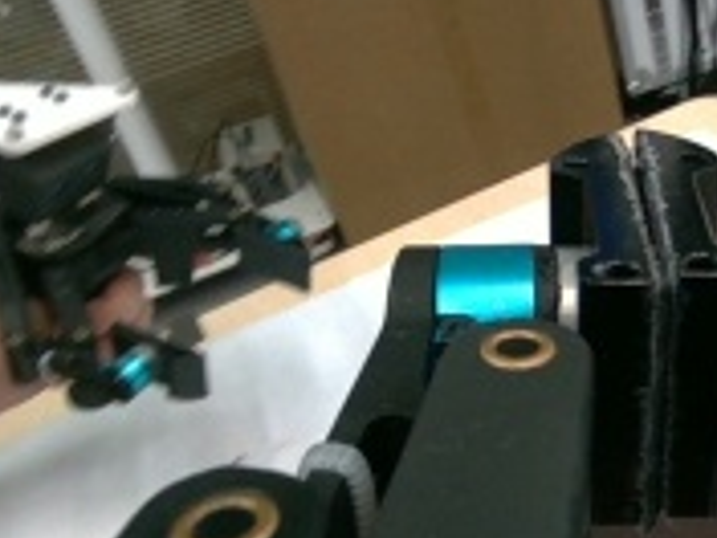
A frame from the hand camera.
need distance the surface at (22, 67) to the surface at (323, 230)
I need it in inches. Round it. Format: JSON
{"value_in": 31}
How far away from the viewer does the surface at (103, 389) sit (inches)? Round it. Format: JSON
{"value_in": 15}
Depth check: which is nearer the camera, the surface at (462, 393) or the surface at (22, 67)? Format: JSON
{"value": "surface at (462, 393)"}
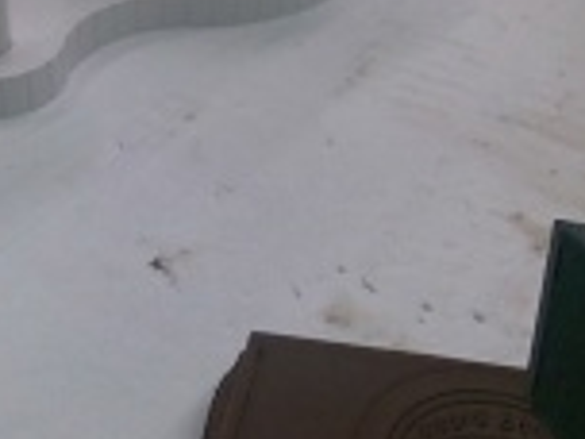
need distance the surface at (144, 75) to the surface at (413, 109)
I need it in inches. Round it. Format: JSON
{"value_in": 4}
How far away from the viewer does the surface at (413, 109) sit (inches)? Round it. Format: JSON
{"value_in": 13}
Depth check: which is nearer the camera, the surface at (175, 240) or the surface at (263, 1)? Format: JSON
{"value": "surface at (175, 240)"}
